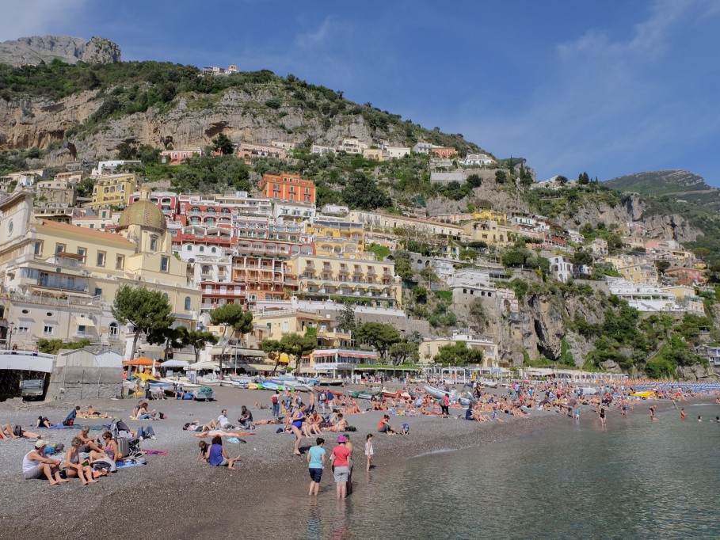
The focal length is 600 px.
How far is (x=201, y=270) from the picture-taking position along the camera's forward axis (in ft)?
211

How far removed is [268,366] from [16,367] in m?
25.5

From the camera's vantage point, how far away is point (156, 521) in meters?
9.94

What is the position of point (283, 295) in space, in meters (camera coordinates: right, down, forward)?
(-8.15, 2.76, 64.41)

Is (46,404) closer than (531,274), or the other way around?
(46,404)

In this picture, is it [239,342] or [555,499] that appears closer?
[555,499]

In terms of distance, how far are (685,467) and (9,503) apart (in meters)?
19.7

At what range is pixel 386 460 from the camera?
60.2ft

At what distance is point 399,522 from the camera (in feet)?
38.8

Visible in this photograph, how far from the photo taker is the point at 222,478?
43.1 ft

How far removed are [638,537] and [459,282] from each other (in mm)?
59098

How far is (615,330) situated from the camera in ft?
246

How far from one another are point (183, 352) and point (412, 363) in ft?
73.5

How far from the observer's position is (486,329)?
6732 centimetres

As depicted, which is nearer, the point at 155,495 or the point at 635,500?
the point at 155,495

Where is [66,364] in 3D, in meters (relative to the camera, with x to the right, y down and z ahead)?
(-10.84, 3.50, 21.97)

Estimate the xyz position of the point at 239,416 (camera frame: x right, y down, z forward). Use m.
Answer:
(-4.26, 5.20, 21.24)

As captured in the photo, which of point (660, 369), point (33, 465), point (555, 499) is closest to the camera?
point (33, 465)

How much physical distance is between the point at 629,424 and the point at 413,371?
20285 millimetres

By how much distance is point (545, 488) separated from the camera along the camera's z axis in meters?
15.9

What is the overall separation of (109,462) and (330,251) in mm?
62063

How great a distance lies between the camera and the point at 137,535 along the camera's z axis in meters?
9.18

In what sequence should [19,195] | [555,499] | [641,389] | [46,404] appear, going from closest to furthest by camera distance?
[555,499] < [46,404] < [19,195] < [641,389]
